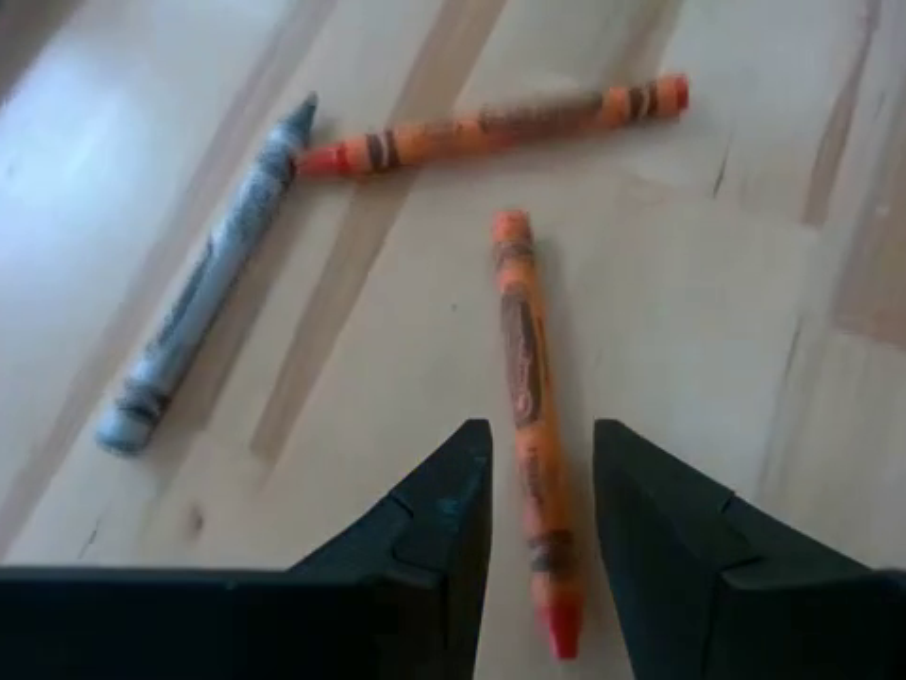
In the eye-in-hand camera, the up/down gap between the gripper's aim and the orange crayon at <527, 386> is 0.6 centimetres up.
The off-center distance of the orange crayon at <527, 386> from the gripper centerline is 0.3 centimetres to the left.
The depth at the orange crayon at <527, 386> is 12.1 centimetres.
